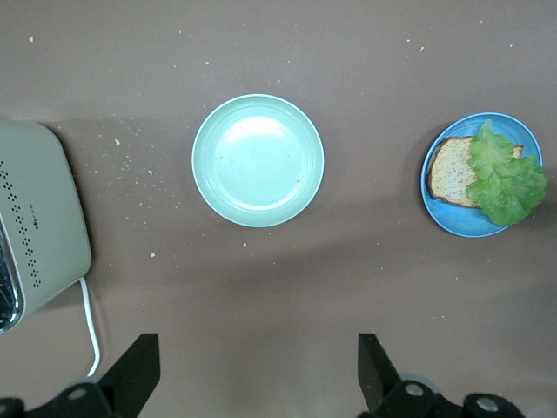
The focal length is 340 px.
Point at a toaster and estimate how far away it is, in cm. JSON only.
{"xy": [35, 226], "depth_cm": 40.3}
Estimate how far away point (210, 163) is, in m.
0.516
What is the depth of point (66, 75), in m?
0.487
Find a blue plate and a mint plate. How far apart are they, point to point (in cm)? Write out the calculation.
Blue plate: pixel (474, 222), depth ≈ 55.8 cm
Mint plate: pixel (258, 160), depth ≈ 52.4 cm
Difference in the image plane ≈ 37.0 cm
Depth difference = 55.8 - 52.4 = 3.4 cm
Distance = √(difference in the image plane² + depth difference²) = √(37.0² + 3.4²) = 37.2 cm
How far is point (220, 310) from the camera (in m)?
0.574
